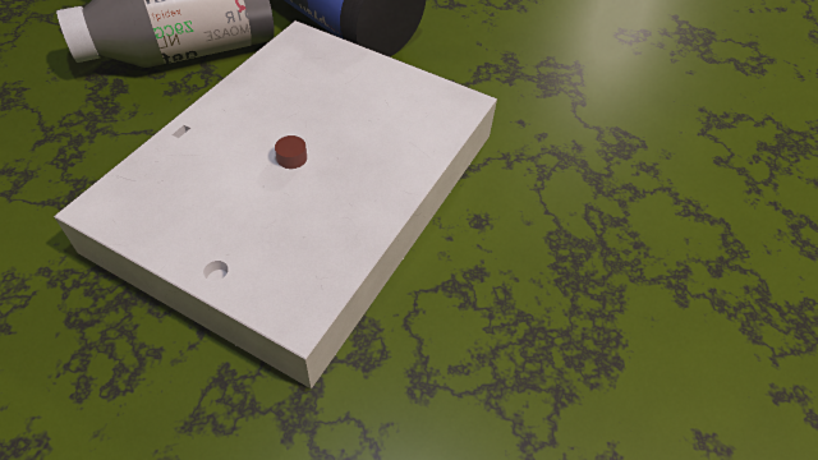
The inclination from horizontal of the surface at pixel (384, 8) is 90°.
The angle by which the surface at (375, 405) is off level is 0°.
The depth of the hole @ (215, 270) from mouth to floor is 0.7 centimeters.
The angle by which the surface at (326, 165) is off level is 0°.
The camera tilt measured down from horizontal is 52°.
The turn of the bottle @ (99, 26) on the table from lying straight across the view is 25°.
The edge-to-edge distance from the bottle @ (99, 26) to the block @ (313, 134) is 1.3 centimeters.
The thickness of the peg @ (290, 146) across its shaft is 1.5 centimeters.
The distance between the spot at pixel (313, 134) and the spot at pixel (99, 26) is 14.9 centimeters.
